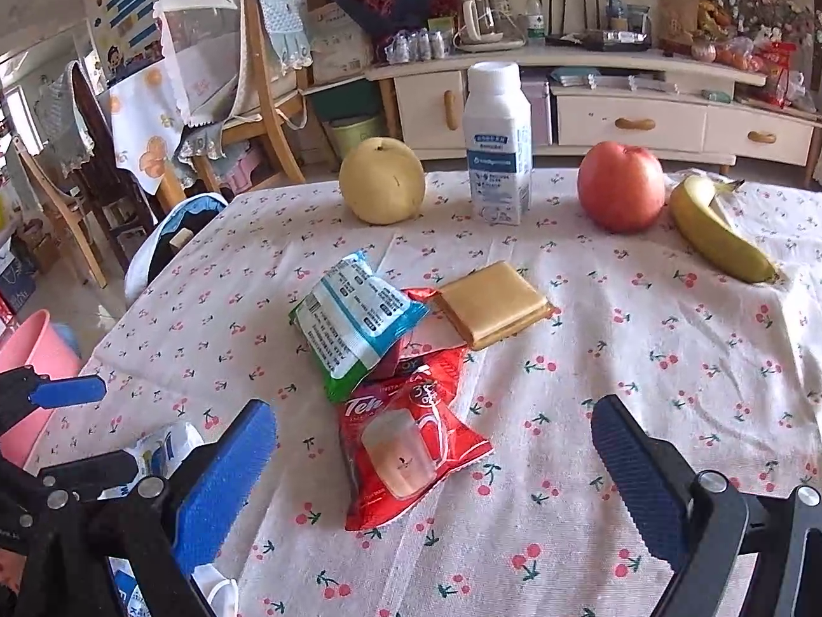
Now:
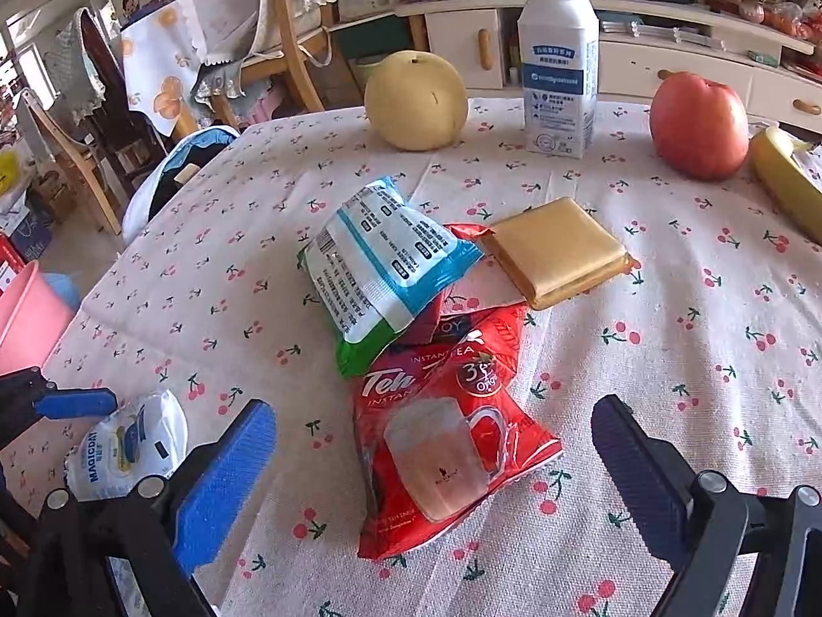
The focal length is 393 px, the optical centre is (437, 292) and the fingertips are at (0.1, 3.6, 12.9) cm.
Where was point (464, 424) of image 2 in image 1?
[415, 426]
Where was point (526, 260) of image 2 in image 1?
[467, 313]
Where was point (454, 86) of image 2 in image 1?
[412, 170]
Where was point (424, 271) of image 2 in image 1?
[387, 324]
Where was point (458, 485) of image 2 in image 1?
[414, 470]
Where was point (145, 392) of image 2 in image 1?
[166, 424]
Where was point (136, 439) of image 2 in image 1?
[164, 459]
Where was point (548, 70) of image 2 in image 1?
[486, 154]
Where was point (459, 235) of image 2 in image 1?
[413, 297]
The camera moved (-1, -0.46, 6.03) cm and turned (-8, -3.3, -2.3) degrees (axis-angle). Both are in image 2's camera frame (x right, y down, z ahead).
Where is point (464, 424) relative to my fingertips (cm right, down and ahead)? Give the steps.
Same point in image 1: (415, 426)
Lens distortion: small
Corrected for the turn = (415, 426) rotated by (8, 3.3, 2.3) degrees = (434, 366)
Parallax in y = 366 - 424 = -58 px
Pixels from centre = 366 - 292 = 74 px
Depth = (focal length * move down - pixels from centre * move ahead) / parallax = (393 * (-0.46) - 74 * 6.03) / (-58) = (-180.78 - 446.22) / (-58) = -627 / (-58) = 10.8 cm
Right of the camera: about 0.8 cm
Down from the camera: about 3.8 cm
From the fingertips = (right, down, depth) - fingertips = (0.8, 3.8, 10.8) - (0.1, 3.6, 12.9) = (0.7, 0.2, -2.1) cm
Would the fingertips close on that exact spot? yes
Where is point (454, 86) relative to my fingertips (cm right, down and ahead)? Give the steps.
Same point in image 1: (412, 170)
Lens distortion: too large to triangulate
Estimated depth: about 26.0 cm
Right of the camera: about 1.3 cm
Down from the camera: about -15.2 cm
From the fingertips = (right, down, depth) - fingertips = (1.3, -15.2, 26.0) - (0.1, 3.6, 12.9) = (1.2, -18.8, 13.1) cm
Would the fingertips close on that exact spot? no
